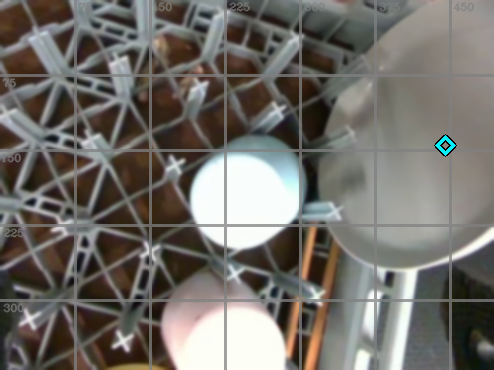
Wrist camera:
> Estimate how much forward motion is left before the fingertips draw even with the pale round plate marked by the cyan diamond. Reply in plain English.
It's 17.1 cm.
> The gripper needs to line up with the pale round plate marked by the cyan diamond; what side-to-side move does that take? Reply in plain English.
For the pale round plate marked by the cyan diamond: 13.4 cm right.
